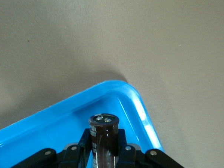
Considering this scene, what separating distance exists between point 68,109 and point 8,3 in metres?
0.139

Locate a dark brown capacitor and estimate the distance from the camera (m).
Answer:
(103,132), 0.125 m

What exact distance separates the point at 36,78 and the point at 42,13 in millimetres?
78

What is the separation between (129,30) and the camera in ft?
0.603

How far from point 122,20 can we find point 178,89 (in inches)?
4.77

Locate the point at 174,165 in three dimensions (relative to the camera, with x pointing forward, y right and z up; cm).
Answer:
(9.4, 4.2, -5.4)

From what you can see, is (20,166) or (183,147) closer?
(20,166)

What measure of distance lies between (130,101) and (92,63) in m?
0.068

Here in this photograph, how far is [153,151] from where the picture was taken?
0.108 metres

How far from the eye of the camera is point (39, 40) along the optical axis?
177 millimetres

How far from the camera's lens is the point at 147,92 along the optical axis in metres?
0.198

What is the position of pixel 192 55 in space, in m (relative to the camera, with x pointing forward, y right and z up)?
(0.196, 0.110, 0.038)

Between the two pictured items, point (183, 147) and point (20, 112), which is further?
point (183, 147)

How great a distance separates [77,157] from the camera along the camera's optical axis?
10.2 centimetres

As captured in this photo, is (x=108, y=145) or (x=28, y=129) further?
(x=28, y=129)

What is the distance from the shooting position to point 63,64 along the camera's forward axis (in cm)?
18.3

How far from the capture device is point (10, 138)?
0.159 metres

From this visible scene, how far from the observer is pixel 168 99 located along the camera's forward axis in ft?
0.665
